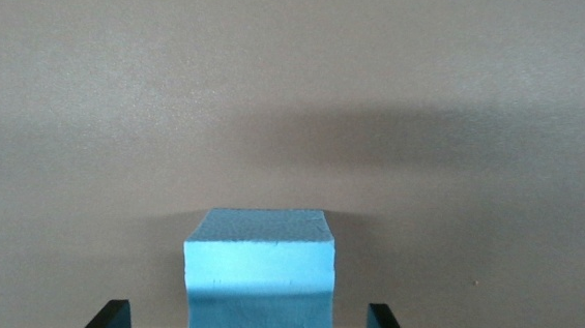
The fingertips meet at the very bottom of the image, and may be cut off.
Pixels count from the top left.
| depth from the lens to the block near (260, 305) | 15 cm |
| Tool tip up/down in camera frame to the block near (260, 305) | up |
